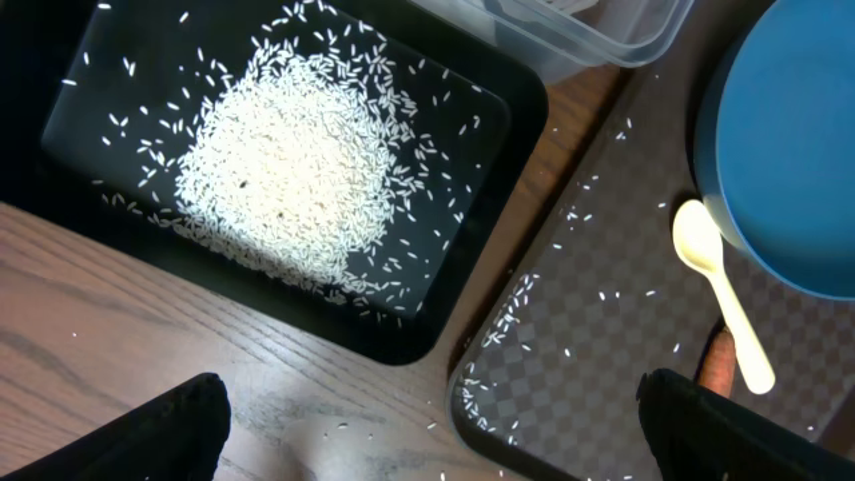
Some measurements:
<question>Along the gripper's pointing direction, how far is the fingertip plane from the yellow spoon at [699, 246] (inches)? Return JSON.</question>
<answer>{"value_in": 7.5}</answer>
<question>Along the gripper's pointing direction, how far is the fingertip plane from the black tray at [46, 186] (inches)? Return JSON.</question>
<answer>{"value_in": 6.5}</answer>
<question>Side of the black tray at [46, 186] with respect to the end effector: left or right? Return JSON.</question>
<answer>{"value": "left"}</answer>
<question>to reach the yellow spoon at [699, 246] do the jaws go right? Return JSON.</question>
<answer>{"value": true}</answer>
